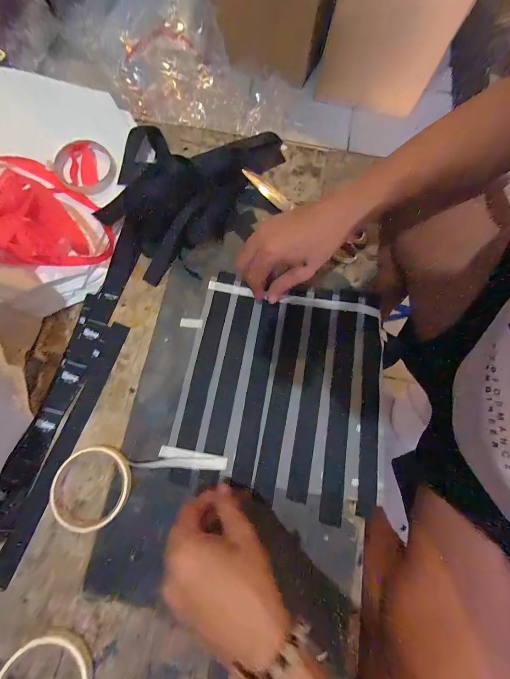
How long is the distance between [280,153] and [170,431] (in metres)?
0.46

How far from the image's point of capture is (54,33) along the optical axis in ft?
2.93

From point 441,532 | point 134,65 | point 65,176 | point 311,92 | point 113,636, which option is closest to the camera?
point 113,636

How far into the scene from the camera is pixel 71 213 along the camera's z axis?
0.38 metres

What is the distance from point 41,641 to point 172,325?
0.36m

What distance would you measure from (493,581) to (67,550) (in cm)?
47.8

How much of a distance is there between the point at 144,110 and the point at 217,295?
3.320 ft

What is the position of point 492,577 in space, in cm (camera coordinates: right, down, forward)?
(26.7, 26.7, 28.9)

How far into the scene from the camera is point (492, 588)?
0.925ft

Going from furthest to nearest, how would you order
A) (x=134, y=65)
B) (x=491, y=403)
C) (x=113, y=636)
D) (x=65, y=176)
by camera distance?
(x=134, y=65) → (x=65, y=176) → (x=113, y=636) → (x=491, y=403)

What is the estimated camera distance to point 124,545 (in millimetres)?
289

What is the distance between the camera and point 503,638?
0.25 metres

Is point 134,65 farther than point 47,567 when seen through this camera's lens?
Yes

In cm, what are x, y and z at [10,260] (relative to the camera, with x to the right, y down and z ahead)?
(-31.7, -10.3, 33.3)

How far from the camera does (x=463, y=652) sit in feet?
0.79

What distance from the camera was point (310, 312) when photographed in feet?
1.21

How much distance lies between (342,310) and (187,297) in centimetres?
22.5

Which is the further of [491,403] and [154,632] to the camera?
[154,632]

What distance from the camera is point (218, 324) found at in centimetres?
36.9

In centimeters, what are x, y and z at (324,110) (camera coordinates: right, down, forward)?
(23.0, -75.7, 84.9)

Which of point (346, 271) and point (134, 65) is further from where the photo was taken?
point (134, 65)

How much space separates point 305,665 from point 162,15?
1.48 metres

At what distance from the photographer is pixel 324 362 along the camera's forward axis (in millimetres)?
368
